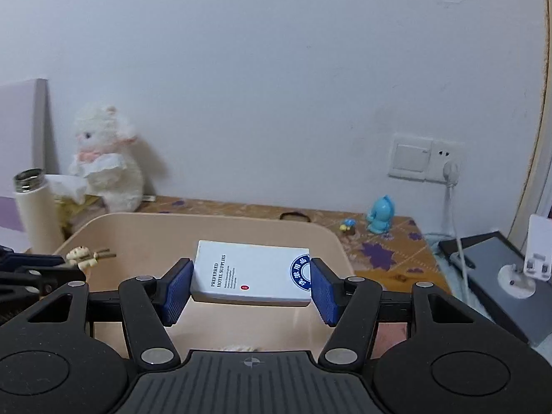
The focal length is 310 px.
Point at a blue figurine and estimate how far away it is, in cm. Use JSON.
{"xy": [380, 219], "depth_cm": 54.9}
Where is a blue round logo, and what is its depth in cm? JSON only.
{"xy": [295, 272], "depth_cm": 13.9}
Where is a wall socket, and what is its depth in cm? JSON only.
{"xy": [426, 161], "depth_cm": 57.2}
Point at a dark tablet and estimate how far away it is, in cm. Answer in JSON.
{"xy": [493, 257], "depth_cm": 51.5}
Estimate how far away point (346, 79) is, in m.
0.537
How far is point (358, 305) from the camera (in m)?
0.080
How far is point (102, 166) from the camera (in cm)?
53.3
